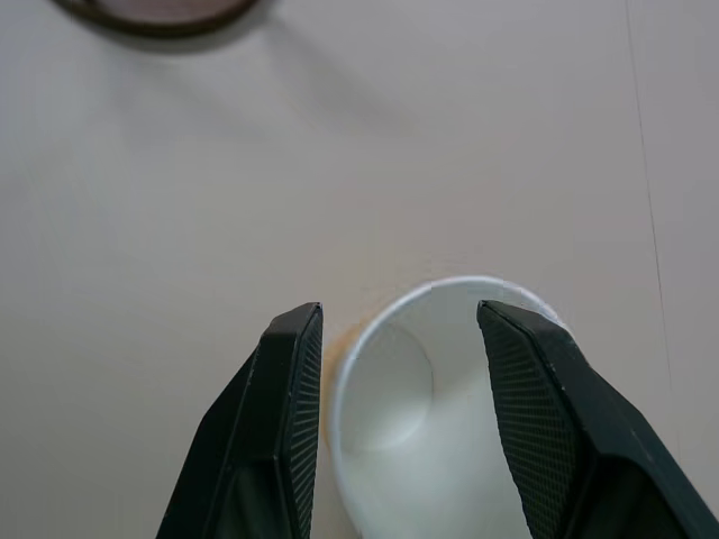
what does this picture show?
a close-up from above of two black ribbed gripper fingers around the rim of an empty white cup on a pale surface, with part of a dark-rimmed round object at the top edge.
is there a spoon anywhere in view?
no, there's no spoon in view.
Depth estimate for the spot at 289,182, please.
It's 18.6 cm away.
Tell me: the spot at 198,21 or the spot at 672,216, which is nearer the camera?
It looks like the spot at 198,21 is nearer.
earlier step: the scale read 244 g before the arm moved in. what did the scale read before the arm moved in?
244 g
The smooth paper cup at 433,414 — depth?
That's 19.1 cm.
